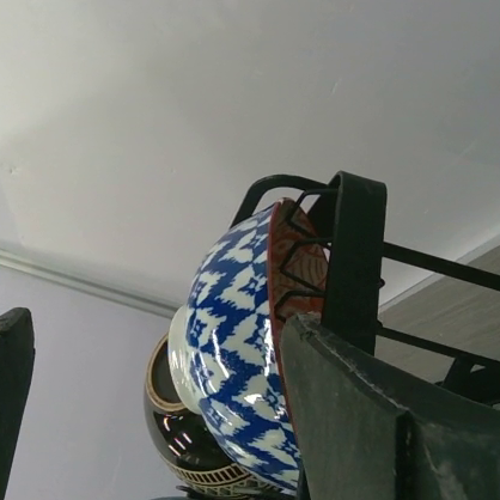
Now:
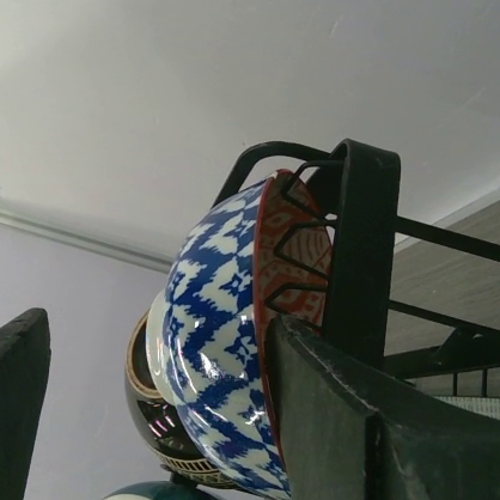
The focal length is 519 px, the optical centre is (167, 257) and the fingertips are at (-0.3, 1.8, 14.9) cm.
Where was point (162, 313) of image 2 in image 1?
[185, 320]
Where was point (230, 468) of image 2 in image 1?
[248, 454]
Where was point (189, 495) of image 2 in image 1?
out of view
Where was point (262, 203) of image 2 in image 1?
[271, 225]
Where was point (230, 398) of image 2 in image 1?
[249, 384]
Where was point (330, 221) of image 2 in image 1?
[327, 243]
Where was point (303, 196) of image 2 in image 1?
[304, 224]
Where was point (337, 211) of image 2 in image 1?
[333, 231]
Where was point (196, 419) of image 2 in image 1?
[218, 408]
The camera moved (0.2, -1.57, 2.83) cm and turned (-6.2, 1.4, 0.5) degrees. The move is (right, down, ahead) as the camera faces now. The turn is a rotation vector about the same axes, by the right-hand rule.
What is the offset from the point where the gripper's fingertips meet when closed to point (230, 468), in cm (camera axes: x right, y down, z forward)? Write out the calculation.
Match in image 1: (248, 454)
Lens distortion: small
Without the rotation = (248, 454) rotated by (6.2, -1.4, -0.5) degrees = (234, 391)
Disparity in y = 391 - 468 = -77 px
Pixels from centre = 391 - 257 = 134 px
Depth = (focal length * move down - pixels from centre * move ahead) / disparity = (519 * (-1.57) - 134 * 2.83) / (-77) = (-814.83 - 379.22) / (-77) = -1194.05 / (-77) = 15.5 cm
Right of the camera = (x - centre x) * depth / focal length = (230 - 167) * 15.5 / 519 = 1.9 cm
Down from the camera = (y - centre y) * depth / focal length = (468 - 257) * 15.5 / 519 = 6.3 cm
From the fingertips = (right, down, depth) - fingertips = (1.9, 6.3, 15.5) - (-0.3, 1.8, 14.9) = (2.2, 4.5, 0.6) cm
Between the fingers? no
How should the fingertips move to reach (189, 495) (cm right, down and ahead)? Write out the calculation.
Match in image 1: out of view, so can't triangulate
Depth by eye ≈ 25.0 cm
Right of the camera = (x - centre x) * depth / focal length = (189 - 167) * 25.0 / 519 = 1.1 cm
Down from the camera = (y - centre y) * depth / focal length = (495 - 257) * 25.0 / 519 = 11.5 cm
From the fingertips = (right, down, depth) - fingertips = (1.1, 11.5, 25.0) - (-0.3, 1.8, 14.9) = (1.4, 9.7, 10.1) cm
Between the fingers? no
